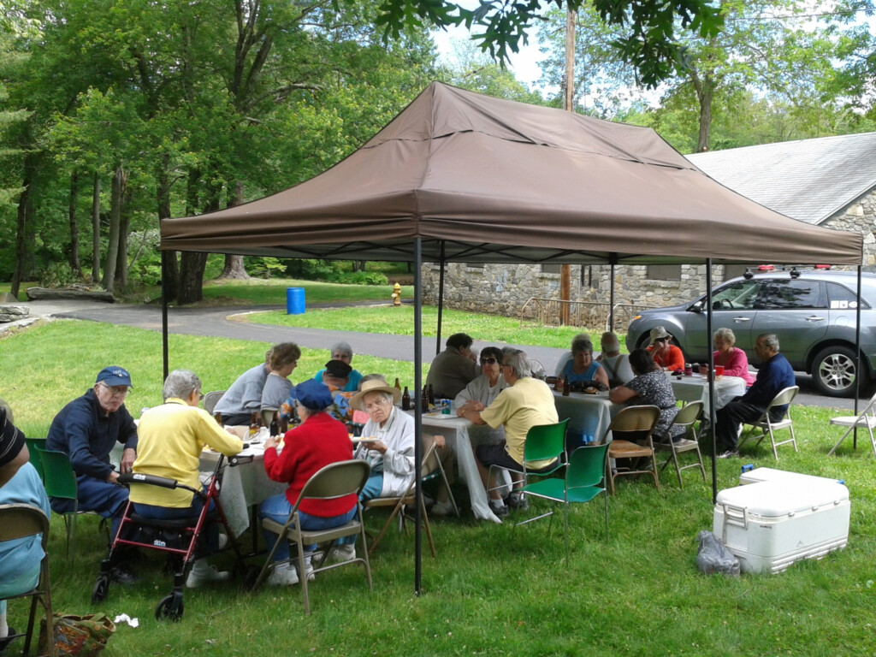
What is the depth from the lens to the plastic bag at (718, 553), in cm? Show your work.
Opposite edges: (709, 530), (709, 574)
Actual size parallel to the image plane: about 25.7 cm
Size in pixels = 574 - 530 = 44 px
Focal length: about 780 px
Distance = focal length * actual size / size in pixels = 780 * 25.7 / 44 = 455.6 cm
